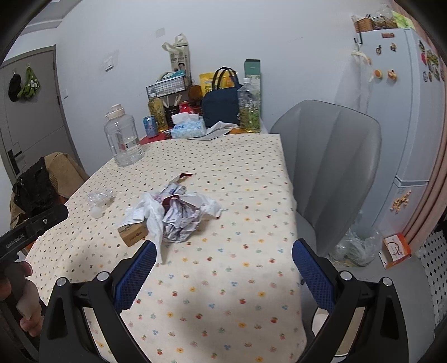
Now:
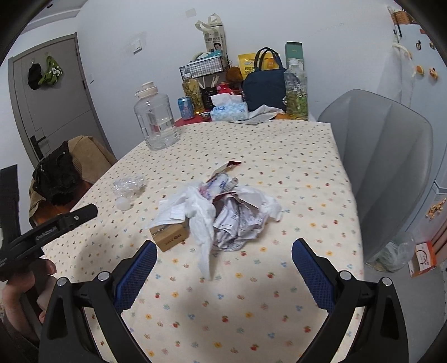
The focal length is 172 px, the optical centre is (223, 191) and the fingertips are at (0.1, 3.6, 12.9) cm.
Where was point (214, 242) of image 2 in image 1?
[164, 234]
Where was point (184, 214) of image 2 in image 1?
[143, 215]
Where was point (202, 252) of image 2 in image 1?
[155, 242]
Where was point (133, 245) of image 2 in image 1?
[105, 244]
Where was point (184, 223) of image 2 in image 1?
[143, 223]
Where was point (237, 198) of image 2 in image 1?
[179, 199]
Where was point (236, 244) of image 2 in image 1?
[181, 235]
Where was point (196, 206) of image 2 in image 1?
[150, 207]
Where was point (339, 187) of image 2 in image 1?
[276, 188]
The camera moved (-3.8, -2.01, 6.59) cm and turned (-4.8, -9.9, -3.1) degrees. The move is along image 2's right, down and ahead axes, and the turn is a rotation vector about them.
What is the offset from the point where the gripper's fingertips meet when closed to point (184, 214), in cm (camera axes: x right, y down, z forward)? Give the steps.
In image 1: (143, 215)
Lens distortion: too large to triangulate
Estimated depth ≈ 23.4 cm
Right of the camera = (x - centre x) * depth / focal length = (184 - 223) * 23.4 / 172 = -5.3 cm
Down from the camera = (y - centre y) * depth / focal length = (214 - 191) * 23.4 / 172 = 3.1 cm
From the fingertips = (right, down, depth) - fingertips = (-5.3, 3.1, 23.4) - (0.1, 3.6, 12.9) = (-5.4, -0.5, 10.5) cm
Between the fingers? no
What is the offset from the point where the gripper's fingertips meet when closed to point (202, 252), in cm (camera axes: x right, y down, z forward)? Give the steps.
In image 1: (155, 242)
Lens distortion: small
With the camera's turn undone = (155, 242) rotated by (4.8, 9.9, 3.1) degrees = (186, 222)
Disparity in y = 222 - 252 = -30 px
Pixels from centre = 222 - 191 = 31 px
Depth = (focal length * move down - pixels from centre * move ahead) / disparity = (172 * (-2.01) - 31 * 6.59) / (-30) = (-345.72 - 204.29) / (-30) = -550.01 / (-30) = 18.3 cm
Right of the camera ≈ -2.3 cm
Down from the camera ≈ 6.8 cm
From the fingertips = (right, down, depth) - fingertips = (-2.3, 6.8, 18.3) - (0.1, 3.6, 12.9) = (-2.4, 3.2, 5.4) cm
Between the fingers? no
